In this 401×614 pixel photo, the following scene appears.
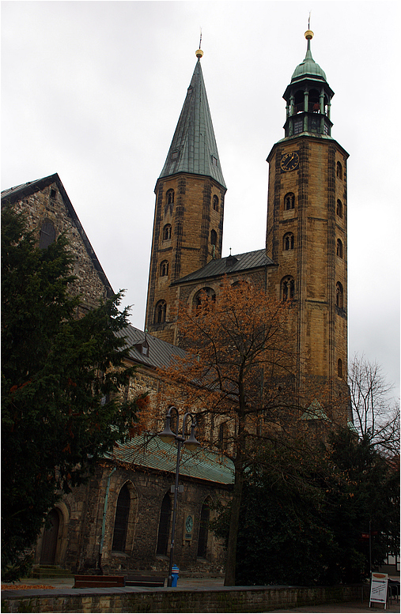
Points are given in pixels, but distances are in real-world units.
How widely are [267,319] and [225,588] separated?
9.57 metres

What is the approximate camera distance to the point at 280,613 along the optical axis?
14.4m

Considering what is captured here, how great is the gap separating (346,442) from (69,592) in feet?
55.7

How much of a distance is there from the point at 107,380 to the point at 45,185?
35.5 feet

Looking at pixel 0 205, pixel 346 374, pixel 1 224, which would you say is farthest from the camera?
pixel 346 374

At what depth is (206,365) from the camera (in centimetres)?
2089

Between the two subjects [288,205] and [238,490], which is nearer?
[238,490]

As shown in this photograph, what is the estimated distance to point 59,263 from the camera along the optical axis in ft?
44.3

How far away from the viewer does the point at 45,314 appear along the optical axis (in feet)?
40.4

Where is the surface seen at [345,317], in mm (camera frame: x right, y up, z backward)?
(9996, -710, -40188)

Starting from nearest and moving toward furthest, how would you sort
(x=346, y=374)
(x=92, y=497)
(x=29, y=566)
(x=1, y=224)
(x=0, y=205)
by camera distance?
(x=29, y=566), (x=1, y=224), (x=0, y=205), (x=92, y=497), (x=346, y=374)

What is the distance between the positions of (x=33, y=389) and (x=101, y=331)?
3204mm

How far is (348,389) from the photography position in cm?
3816

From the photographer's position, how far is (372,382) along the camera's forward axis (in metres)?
33.4

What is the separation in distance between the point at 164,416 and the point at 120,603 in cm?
1006

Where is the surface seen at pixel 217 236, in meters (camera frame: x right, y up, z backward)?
(1.53, 6.19, -51.19)

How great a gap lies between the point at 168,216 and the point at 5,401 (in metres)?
40.4

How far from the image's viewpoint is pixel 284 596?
52.1 feet

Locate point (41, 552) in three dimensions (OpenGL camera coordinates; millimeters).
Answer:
(-5297, -8196, -19391)

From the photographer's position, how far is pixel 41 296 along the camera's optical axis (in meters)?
12.8

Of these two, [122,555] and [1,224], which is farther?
[122,555]

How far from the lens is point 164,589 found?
1214cm

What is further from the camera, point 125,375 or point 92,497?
point 92,497
